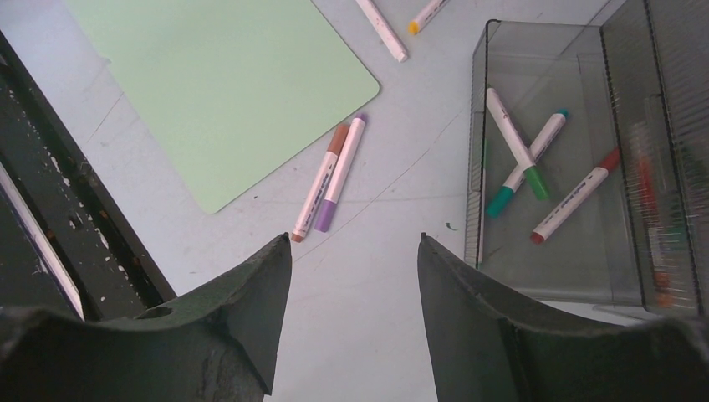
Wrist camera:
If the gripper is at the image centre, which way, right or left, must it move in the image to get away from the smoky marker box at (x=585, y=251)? Left
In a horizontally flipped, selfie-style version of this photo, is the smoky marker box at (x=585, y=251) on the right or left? Left
